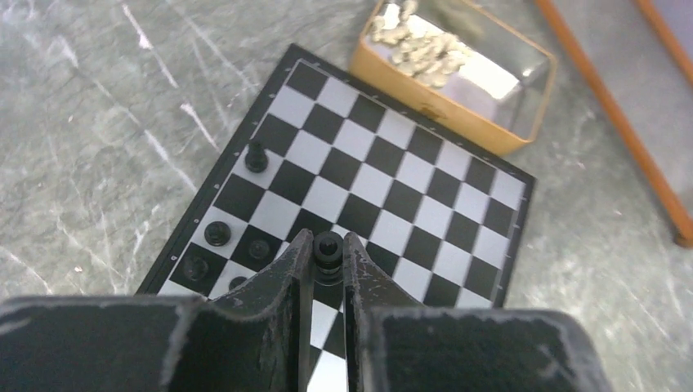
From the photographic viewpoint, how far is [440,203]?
329 millimetres

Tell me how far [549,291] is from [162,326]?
40.1cm

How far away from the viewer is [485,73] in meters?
0.401

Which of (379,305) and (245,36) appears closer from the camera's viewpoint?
(379,305)

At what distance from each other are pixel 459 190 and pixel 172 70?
0.941 ft

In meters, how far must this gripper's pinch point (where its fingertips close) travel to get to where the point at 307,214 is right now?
0.149

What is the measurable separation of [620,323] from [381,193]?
29.5cm

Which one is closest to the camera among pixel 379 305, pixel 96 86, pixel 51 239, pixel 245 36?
pixel 379 305

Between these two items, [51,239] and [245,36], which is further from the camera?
[245,36]

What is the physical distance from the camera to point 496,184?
351mm

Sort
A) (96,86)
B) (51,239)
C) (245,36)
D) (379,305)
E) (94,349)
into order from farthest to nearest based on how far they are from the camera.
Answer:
(245,36)
(96,86)
(51,239)
(379,305)
(94,349)

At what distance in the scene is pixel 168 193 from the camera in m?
0.288

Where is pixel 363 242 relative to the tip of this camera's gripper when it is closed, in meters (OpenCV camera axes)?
(0.021, 0.020, 0.153)

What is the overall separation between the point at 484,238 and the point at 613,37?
36.5 centimetres

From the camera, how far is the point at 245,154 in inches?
11.41

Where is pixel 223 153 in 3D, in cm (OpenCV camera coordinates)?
(-10.2, -3.8, 29.3)

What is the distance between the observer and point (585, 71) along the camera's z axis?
1.379ft

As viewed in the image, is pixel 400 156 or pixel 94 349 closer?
pixel 94 349

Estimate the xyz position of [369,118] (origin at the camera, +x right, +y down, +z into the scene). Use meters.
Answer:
(0.023, -0.076, 0.334)

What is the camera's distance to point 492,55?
0.399m

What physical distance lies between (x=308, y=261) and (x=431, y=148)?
0.841 feet

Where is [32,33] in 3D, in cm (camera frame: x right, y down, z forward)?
(-26.2, -13.8, 29.2)

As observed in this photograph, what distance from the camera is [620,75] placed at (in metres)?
0.454

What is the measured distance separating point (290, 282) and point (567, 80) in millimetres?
481

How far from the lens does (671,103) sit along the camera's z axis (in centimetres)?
46.4

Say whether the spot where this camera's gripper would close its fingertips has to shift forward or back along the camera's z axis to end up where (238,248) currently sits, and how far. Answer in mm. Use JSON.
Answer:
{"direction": "forward", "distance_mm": 126}

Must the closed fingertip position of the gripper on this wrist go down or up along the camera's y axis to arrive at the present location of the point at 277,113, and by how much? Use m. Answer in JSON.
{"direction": "up", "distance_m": 0.093}
